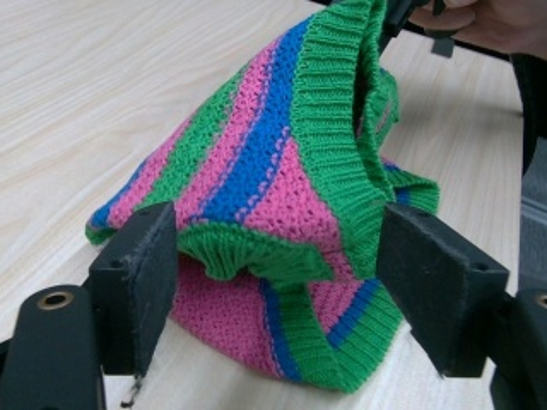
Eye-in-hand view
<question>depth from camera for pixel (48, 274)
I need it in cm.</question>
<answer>16.4 cm.</answer>
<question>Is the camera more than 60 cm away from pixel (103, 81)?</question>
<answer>No.</answer>
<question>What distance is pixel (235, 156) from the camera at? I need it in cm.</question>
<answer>13.4 cm.</answer>
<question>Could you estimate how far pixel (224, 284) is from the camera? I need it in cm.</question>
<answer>16.6 cm.</answer>
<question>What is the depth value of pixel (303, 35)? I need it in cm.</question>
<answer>14.4 cm.</answer>
